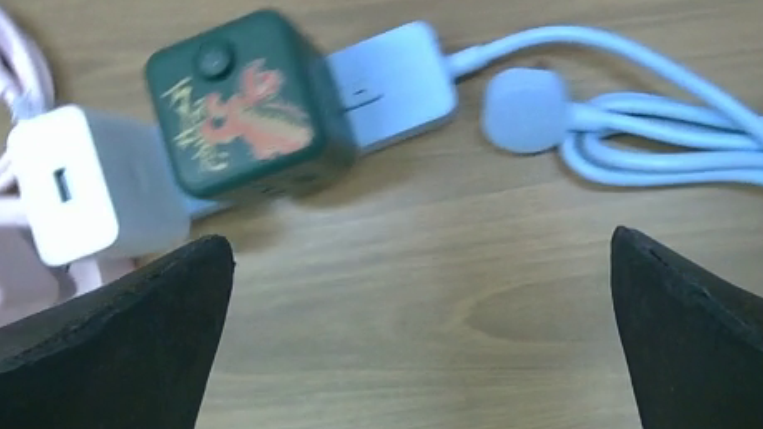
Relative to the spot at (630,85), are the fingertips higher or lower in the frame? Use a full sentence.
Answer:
In the frame, the fingertips appear lower than the spot at (630,85).
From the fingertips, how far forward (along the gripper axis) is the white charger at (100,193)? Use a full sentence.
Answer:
Measured along the approach axis, the fingertips are short of the white charger at (100,193) by 5.9 cm.
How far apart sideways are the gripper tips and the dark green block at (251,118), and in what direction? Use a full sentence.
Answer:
The horizontal offset in the image from the tool tip to the dark green block at (251,118) is 5.9 cm to the left.
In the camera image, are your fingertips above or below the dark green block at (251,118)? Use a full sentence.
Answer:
The fingertips appear below the dark green block at (251,118) in the camera image.
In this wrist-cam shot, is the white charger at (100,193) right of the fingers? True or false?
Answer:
false
